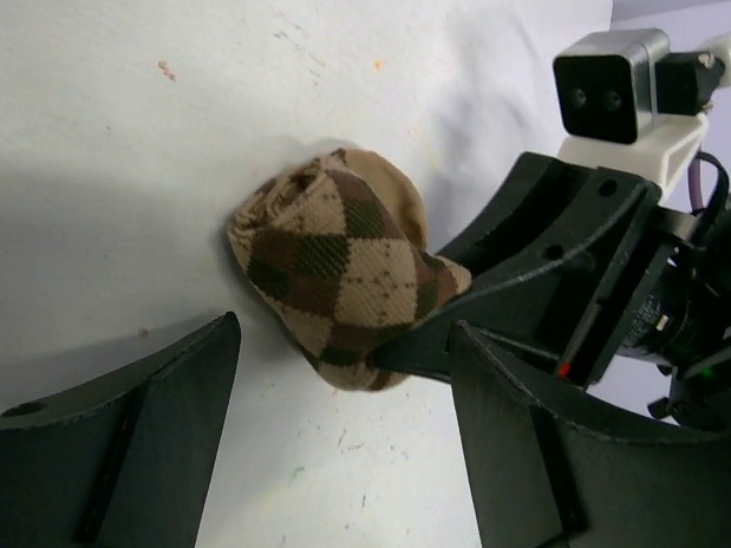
Operator: Estimate, in the real 3D scene, the distance from the spot at <561, 501> to the spot at <419, 419>.
A: 0.35m
B: 0.23m
Robot: B
Operator: For this image, determine the depth of the spot at <189, 331>.
A: 0.32m
B: 0.15m
Robot: B
Operator: Looking at this photo, what's the depth of the spot at <561, 501>?
A: 0.05m
B: 0.10m
C: 0.07m
D: 0.03m
Robot: C
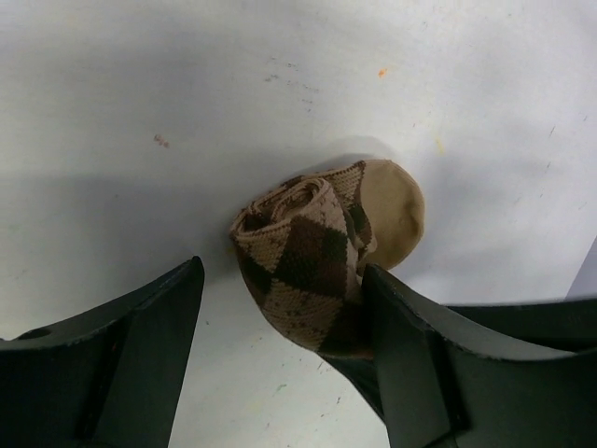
Operator: Estimate, in the real 3D scene, the distance from the spot at <415, 217> to the spot at <56, 116>.
A: 0.17m
B: 0.29m
Robot: A
Operator: For this image, determine the depth of the spot at <359, 197>.
A: 0.17m
B: 0.11m
Robot: A
Operator: Looking at this photo, what's the depth of the spot at <415, 217>?
A: 0.07m
B: 0.11m
C: 0.20m
D: 0.35m
Robot: C
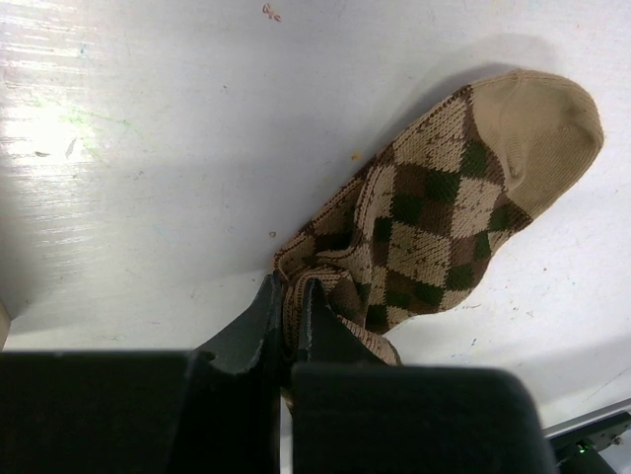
Operator: Estimate, in the real 3D scene, the distance from the spot at <82, 322> to the spot at <609, 225>.
A: 1.35m
B: 0.61m
C: 2.95m
D: 0.28m
Robot: D
Operator: For this image, determine the depth of the spot at <82, 322>.
A: 0.04m
B: 0.15m
C: 0.07m
D: 0.02m
Robot: B
Operator: Looking at this photo, what's the depth of the spot at <605, 118>?
A: 0.35m
B: 0.18m
Robot: B
